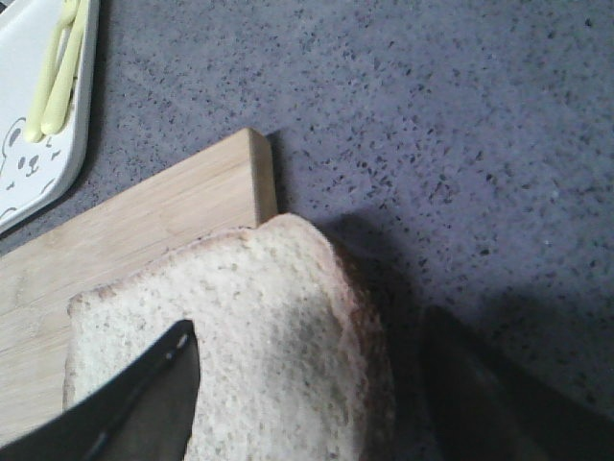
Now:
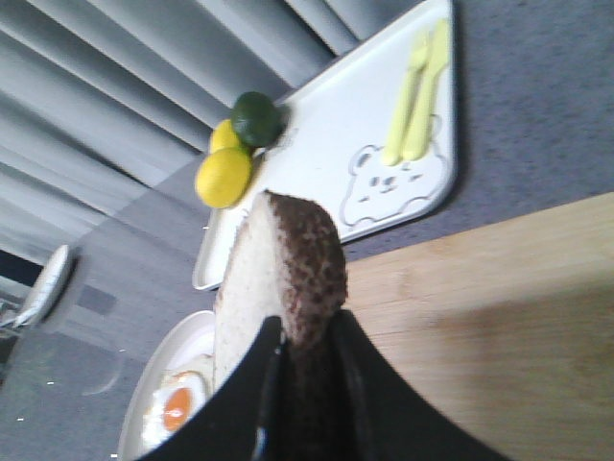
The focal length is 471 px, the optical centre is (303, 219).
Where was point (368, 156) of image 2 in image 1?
[19, 131]
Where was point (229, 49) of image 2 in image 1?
out of view
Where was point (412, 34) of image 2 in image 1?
out of view
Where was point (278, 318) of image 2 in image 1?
moved
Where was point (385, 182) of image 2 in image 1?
[30, 163]
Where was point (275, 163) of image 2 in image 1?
out of view
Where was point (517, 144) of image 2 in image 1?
[141, 109]
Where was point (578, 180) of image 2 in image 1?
[180, 147]
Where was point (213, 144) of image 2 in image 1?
out of view
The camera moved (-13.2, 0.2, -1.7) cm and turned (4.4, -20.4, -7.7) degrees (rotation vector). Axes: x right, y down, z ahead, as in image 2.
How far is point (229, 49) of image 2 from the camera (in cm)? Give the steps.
Match in image 1: out of view, so can't triangulate
Depth ≈ 69.1 cm
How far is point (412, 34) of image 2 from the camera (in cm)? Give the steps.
Match in image 1: out of view, so can't triangulate
Depth ≈ 50.1 cm
